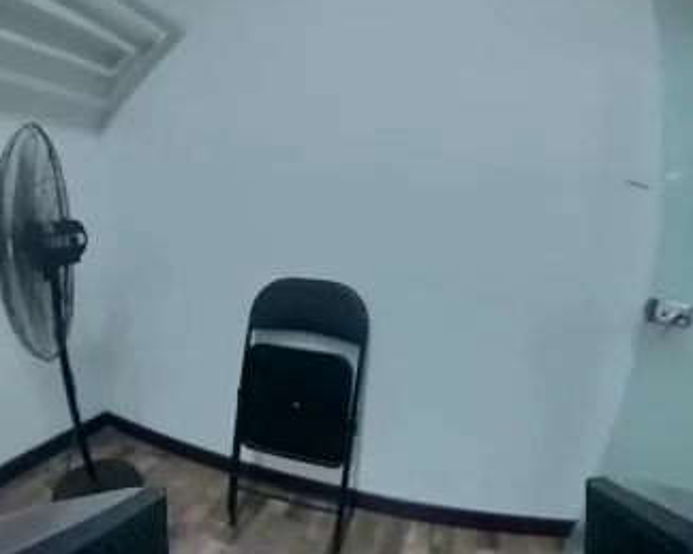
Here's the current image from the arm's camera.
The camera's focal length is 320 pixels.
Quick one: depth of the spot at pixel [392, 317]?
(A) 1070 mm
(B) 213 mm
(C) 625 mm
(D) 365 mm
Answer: A
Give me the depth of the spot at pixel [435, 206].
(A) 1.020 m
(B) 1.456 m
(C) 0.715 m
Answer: A
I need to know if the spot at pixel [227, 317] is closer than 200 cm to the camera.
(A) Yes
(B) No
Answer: A
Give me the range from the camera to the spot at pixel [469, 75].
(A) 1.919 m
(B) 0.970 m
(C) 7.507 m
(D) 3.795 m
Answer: B
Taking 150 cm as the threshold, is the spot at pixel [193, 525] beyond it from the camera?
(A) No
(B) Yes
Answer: A
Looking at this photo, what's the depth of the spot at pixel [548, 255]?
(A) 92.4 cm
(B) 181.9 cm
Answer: A
